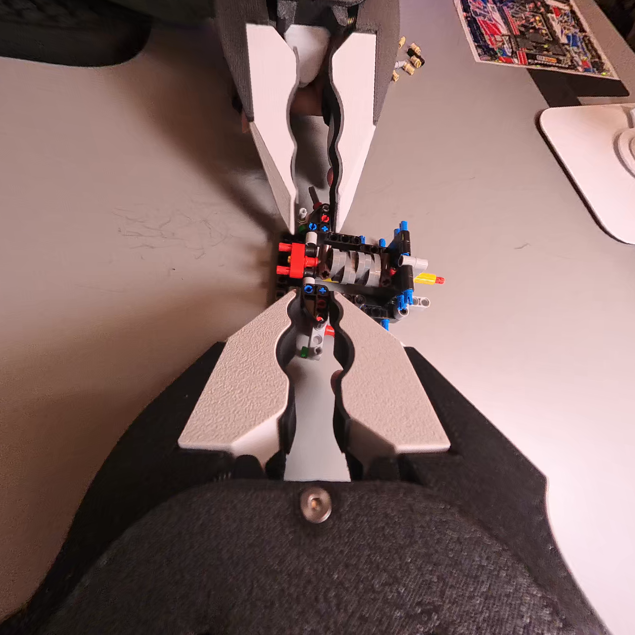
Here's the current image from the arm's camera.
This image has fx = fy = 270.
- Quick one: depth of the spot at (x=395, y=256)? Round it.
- 7 inches
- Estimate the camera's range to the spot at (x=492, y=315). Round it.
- 8 inches
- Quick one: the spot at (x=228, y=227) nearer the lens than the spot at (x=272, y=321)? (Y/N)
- N
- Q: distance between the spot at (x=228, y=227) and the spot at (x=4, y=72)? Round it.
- 8 inches
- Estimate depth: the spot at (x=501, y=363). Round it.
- 8 inches
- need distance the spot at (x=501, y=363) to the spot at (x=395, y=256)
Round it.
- 4 inches
